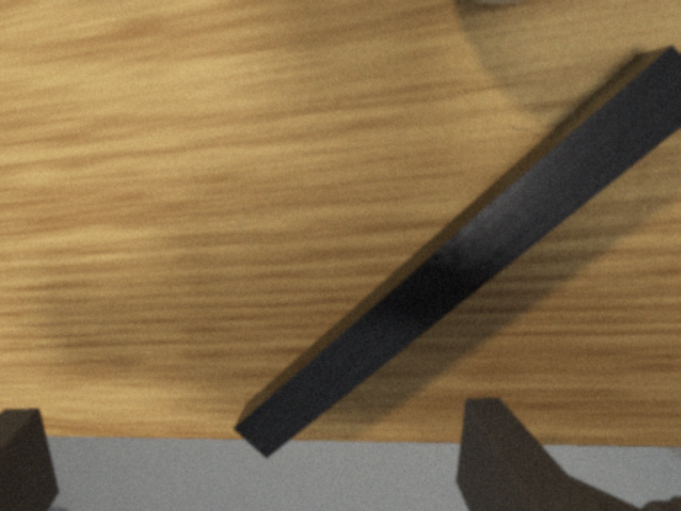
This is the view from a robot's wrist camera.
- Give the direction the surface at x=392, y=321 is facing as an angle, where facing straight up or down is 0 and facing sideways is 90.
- 0°
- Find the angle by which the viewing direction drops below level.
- 73°
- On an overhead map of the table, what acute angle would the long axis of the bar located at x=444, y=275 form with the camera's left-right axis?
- 46°
